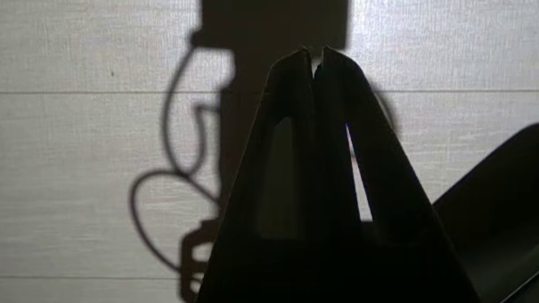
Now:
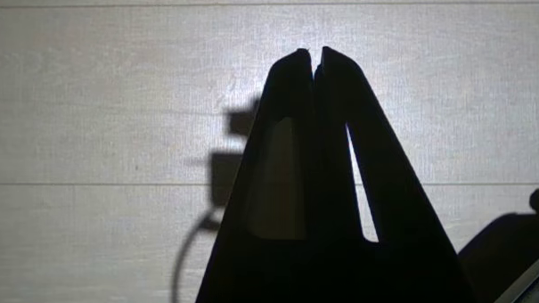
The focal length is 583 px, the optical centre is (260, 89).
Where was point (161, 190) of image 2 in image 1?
[143, 98]
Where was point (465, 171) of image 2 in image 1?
[494, 76]
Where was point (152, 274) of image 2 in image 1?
[139, 187]
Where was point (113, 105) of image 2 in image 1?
[78, 1]
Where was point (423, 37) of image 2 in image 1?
out of view
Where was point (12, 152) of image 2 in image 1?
out of view
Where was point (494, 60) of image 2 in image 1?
out of view
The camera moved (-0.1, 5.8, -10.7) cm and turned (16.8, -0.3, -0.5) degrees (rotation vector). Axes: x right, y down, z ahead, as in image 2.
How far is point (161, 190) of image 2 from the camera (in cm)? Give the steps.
Same point in image 1: (143, 98)
Lens distortion: small
With the camera's turn undone = (143, 98) rotated by (-16.8, 0.3, 0.5) degrees = (140, 274)
Disparity in y = 274 − 190 = 84 px
Pixels from centre = 274 − 89 = 185 px
Depth = (focal length × move down − pixels from centre × move ahead) / disparity = (583 × 5.8 − 185 × (-10.7)) / 84 = (3381.4 − (-1979.5)) / 84 = 5360.9 / 84 = 63.8 cm
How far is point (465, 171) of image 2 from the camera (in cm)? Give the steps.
Same point in image 1: (494, 76)
Lens distortion: small
With the camera's turn undone = (494, 76) rotated by (-16.8, 0.3, 0.5) degrees = (506, 253)
Disparity in y = 253 − 171 = 82 px
Pixels from centre = 253 − 89 = 164 px
Depth = (focal length × move down − pixels from centre × move ahead) / disparity = (583 × 5.8 − 164 × (-10.7)) / 82 = (3381.4 − (-1754.8)) / 82 = 5136.2 / 82 = 62.6 cm
